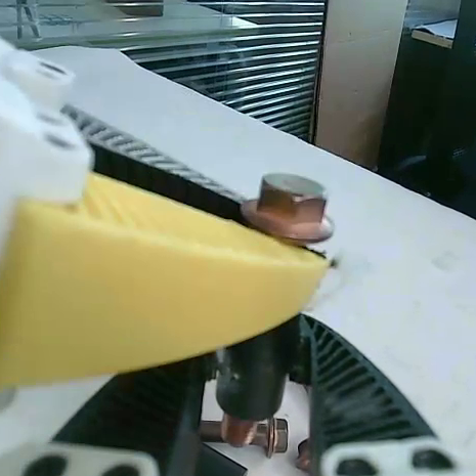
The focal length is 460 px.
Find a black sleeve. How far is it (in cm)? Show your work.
Location: (255, 371)
Endpoints: (218, 364), (290, 369)
Size in pixels = √((290 - 218)² + (369 - 364)²) = 72 px
Real size ≈ 1.9 cm
Distance from the camera = focal length × real size / size in pixels = 460 × 1.9 / 72 = 12.1 cm
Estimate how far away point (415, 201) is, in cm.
46.6
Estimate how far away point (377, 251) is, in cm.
38.1
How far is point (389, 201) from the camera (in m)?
0.457
